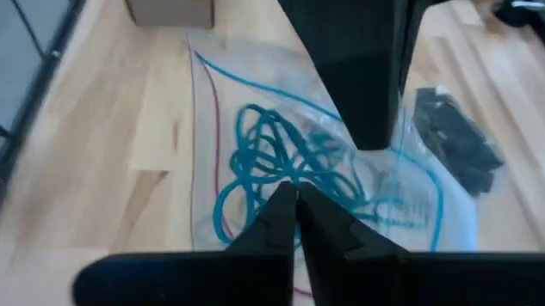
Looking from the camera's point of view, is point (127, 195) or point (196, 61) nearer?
point (127, 195)

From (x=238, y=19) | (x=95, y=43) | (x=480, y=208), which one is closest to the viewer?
(x=480, y=208)

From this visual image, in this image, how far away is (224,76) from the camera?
0.342 metres

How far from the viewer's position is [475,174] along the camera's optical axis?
27.8 cm

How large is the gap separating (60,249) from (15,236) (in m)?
0.039

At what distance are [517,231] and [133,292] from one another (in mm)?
393

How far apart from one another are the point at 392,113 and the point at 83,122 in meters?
0.302

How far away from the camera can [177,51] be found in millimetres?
351

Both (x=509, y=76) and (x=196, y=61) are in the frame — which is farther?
(x=509, y=76)

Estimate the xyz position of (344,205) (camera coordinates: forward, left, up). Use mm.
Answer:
(285, -74, -53)

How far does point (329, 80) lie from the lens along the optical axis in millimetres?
105

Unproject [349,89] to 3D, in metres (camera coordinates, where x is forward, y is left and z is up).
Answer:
(0.103, -0.028, 0.023)

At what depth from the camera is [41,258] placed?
0.225 m

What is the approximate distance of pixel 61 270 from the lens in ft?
0.732

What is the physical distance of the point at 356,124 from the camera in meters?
0.107

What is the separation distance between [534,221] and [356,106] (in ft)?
1.130

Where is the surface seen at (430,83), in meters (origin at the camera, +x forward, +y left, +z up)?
(0.390, -0.222, 0.097)

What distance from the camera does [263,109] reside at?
32.7cm

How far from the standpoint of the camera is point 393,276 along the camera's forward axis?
0.136 feet

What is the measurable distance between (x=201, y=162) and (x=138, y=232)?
8.6 cm

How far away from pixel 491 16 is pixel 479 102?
22.9 cm

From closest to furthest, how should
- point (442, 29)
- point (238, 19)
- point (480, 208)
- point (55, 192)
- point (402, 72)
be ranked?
1. point (402, 72)
2. point (55, 192)
3. point (480, 208)
4. point (238, 19)
5. point (442, 29)

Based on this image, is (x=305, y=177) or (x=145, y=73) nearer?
(x=305, y=177)
